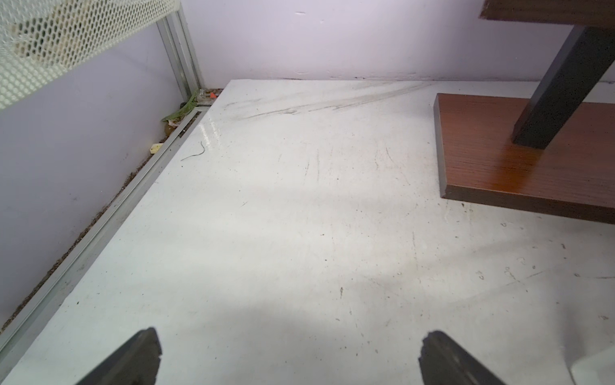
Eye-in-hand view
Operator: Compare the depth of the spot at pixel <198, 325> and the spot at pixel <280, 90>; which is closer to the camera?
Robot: the spot at pixel <198, 325>
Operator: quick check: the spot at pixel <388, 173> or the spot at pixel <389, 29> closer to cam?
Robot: the spot at pixel <388, 173>
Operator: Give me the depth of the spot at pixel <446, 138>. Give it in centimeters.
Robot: 27.2cm
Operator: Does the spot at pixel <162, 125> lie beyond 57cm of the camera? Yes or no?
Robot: no
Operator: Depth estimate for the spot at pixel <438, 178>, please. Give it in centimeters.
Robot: 25.7cm
